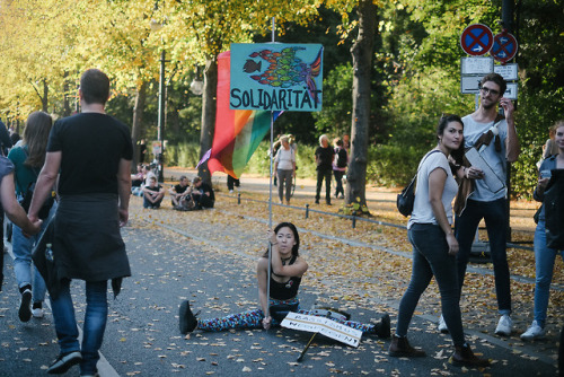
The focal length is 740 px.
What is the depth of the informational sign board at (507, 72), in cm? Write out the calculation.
Edges: (494, 71), (517, 71)
Actual size ~ 35.6 cm
Size in the image = 517 - 494 = 23 px
Depth = focal length * actual size / size in the image = 740 * 35.6 / 23 = 1145.4 cm
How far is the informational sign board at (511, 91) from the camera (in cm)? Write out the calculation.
Edges: (511, 82), (512, 100)
Actual size ~ 26.2 cm
Size in the image = sqrt((512 - 511)**2 + (100 - 82)**2) = 18 px
Depth = focal length * actual size / size in the image = 740 * 26.2 / 18 = 1077.1 cm
